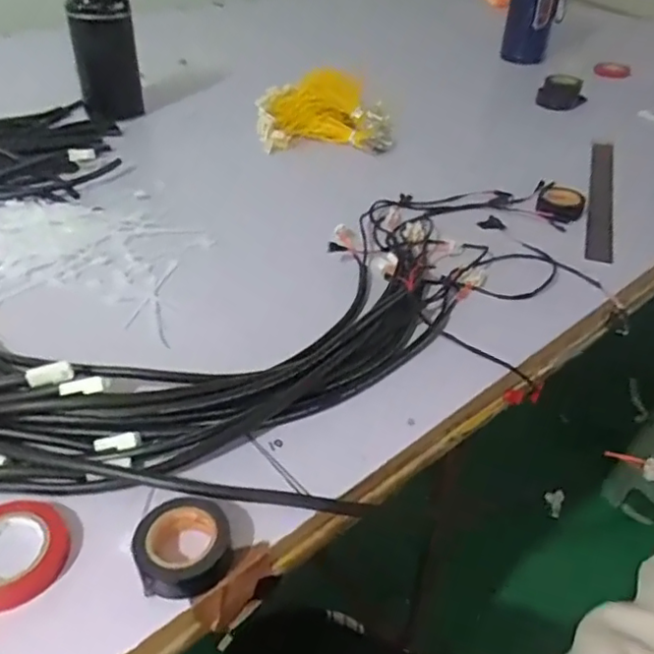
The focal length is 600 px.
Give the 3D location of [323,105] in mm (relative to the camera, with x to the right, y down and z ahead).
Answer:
(-5, -286, 780)

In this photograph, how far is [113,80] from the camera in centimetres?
80.3

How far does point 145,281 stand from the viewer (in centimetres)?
53.2

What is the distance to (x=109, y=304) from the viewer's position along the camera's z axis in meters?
0.514

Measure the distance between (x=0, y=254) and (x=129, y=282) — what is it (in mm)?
136

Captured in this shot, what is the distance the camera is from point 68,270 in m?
0.547

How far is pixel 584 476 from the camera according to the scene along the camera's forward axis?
1.272 metres

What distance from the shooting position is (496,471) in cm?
129.1

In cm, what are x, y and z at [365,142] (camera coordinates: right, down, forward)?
(5.0, -24.0, 78.2)

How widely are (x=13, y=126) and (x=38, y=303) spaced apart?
37.7 cm

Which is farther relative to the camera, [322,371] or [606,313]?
[606,313]

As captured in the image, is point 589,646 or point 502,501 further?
point 502,501

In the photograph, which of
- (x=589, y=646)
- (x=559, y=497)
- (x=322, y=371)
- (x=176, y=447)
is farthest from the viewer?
(x=559, y=497)

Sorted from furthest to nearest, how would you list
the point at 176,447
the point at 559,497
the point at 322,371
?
the point at 559,497
the point at 322,371
the point at 176,447

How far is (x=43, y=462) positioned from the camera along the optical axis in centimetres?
36.4

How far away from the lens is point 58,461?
1.197 feet

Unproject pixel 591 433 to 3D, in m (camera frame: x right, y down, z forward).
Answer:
(0.543, 0.218, 1.237)

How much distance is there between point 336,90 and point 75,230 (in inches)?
15.78

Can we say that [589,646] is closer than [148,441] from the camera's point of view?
Yes

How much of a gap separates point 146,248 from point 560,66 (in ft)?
2.772

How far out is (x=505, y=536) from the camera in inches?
50.35

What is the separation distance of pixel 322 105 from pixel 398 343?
44.1 cm
